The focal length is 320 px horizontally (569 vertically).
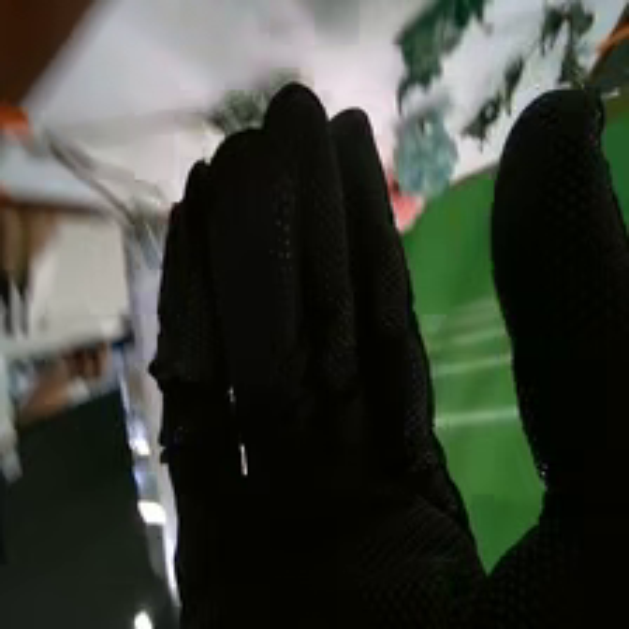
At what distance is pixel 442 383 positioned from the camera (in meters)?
1.334

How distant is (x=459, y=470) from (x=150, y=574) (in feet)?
3.781

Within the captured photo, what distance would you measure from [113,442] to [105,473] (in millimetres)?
49

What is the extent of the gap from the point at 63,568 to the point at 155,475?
11.470 ft

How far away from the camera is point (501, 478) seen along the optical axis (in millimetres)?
1262

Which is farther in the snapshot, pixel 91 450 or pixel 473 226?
pixel 473 226

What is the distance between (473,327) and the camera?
4.197 ft

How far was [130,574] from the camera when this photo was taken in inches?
34.36

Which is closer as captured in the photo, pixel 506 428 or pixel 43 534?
pixel 43 534

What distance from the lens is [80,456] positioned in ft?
2.749

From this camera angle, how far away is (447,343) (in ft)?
4.329

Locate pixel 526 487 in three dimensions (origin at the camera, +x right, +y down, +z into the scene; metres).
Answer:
(0.816, 0.384, 1.229)

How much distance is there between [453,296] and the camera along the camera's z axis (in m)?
1.304

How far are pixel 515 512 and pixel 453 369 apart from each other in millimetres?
390

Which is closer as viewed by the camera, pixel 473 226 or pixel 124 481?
pixel 124 481

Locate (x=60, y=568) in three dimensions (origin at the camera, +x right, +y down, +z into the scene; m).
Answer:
(-0.646, 0.362, 0.790)

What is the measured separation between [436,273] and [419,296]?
8.6 centimetres

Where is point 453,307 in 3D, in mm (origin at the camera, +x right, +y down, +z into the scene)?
(561, -11, 1306)

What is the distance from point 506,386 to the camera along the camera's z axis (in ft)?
4.065

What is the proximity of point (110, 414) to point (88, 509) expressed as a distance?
14.6 centimetres

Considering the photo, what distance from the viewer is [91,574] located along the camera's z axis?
0.820 meters
